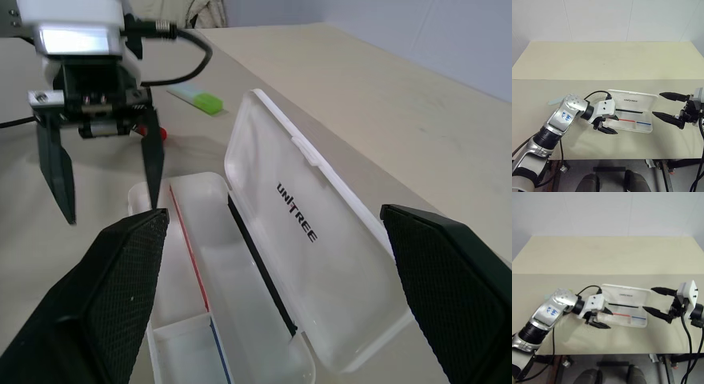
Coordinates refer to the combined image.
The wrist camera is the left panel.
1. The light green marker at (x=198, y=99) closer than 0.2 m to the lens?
Nope
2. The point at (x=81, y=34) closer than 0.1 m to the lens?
Nope
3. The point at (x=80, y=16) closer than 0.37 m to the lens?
Yep
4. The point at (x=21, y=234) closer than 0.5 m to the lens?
Yep
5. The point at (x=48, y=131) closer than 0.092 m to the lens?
Nope
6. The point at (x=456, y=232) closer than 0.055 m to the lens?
Nope
